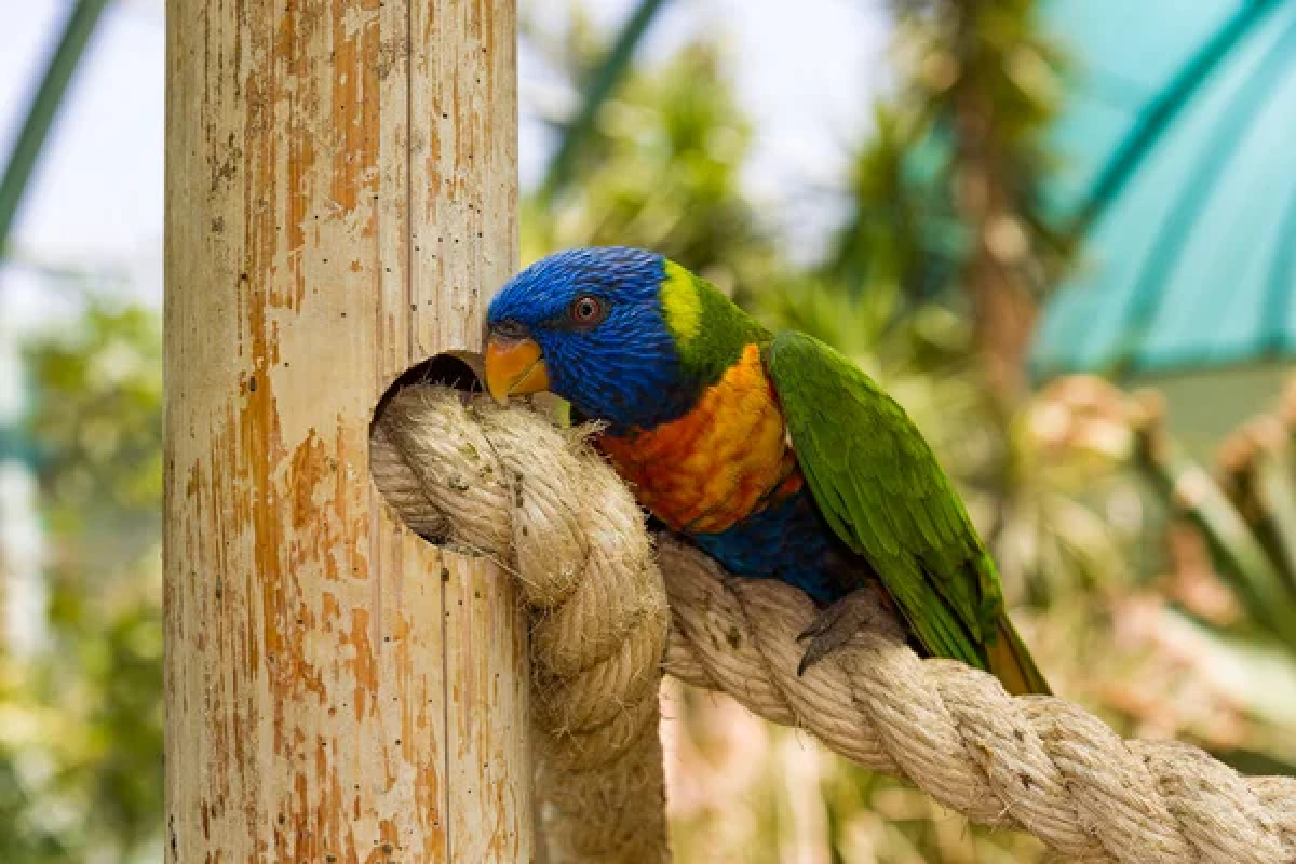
Input: Tell me if the rainbow lorikeet would slide into a 100 mm opening without touching the sides. Return JSON.
Output: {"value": true}
Input: Report the depth value at the rainbow lorikeet. In mm, please. Return JSON.
Output: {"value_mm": 522}
